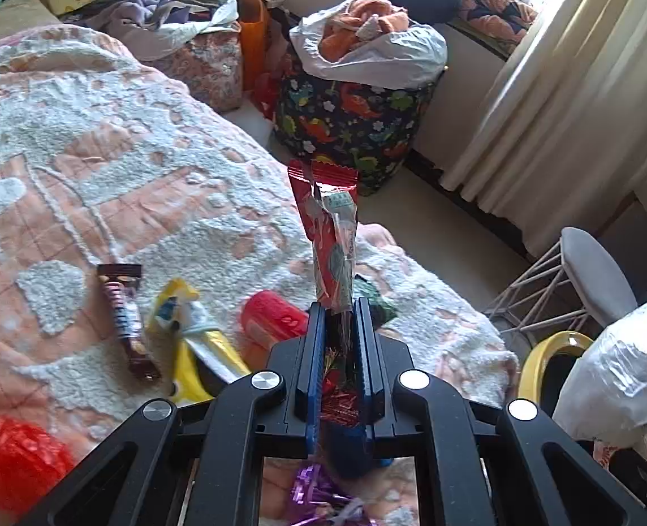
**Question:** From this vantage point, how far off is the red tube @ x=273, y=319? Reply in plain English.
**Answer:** I'd estimate 8.6 inches.

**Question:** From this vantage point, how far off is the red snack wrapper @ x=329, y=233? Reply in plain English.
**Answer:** I'd estimate 4.7 inches.

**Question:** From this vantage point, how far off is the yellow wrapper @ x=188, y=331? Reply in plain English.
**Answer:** I'd estimate 7.6 inches.

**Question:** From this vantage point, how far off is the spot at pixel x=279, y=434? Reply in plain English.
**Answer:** I'd estimate 2.6 inches.

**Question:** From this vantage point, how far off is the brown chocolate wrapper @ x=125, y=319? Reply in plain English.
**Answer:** I'd estimate 7.3 inches.

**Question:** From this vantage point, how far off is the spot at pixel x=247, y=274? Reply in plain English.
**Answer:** I'd estimate 10.2 inches.

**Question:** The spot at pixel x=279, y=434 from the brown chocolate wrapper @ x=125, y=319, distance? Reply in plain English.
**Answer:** About 6.3 inches.

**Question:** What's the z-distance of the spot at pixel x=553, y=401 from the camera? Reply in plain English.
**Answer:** Around 11.6 inches.

